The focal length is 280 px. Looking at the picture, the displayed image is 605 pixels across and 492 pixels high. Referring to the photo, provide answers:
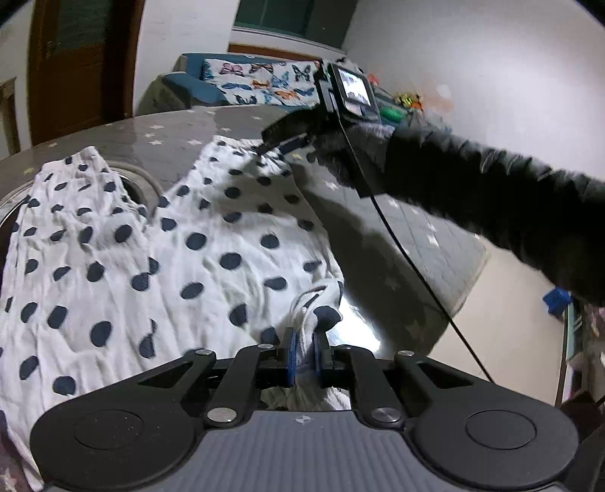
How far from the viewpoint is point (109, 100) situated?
154.3 centimetres

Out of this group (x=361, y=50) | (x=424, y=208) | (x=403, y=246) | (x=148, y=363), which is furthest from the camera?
(x=361, y=50)

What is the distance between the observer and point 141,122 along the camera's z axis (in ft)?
1.50

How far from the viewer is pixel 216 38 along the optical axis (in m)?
1.60

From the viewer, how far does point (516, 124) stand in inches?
76.11

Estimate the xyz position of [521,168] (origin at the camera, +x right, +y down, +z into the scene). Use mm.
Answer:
(222, -100, 212)

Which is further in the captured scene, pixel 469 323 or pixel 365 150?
pixel 469 323

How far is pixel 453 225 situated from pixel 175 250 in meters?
0.44

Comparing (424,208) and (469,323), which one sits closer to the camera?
(424,208)

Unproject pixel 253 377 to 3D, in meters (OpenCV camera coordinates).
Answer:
(-0.015, 0.033, 0.079)

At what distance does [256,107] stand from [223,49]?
5.830 feet

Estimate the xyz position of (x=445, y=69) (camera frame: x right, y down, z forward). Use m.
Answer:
(1.543, -2.148, 2.229)

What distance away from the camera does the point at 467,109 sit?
2270 mm

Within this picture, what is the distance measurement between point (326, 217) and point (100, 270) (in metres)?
0.27

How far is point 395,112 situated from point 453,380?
3193 millimetres

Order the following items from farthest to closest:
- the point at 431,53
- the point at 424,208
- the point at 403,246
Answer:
the point at 431,53 > the point at 403,246 > the point at 424,208

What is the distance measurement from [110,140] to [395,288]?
20.52 inches

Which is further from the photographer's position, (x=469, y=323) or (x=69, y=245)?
(x=469, y=323)

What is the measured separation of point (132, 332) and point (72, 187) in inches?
9.92

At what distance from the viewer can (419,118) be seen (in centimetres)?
252.3

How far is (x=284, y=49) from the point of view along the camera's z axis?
2.35 meters

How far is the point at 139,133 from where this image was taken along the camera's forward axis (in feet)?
1.38

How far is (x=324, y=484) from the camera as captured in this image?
3.9 cm
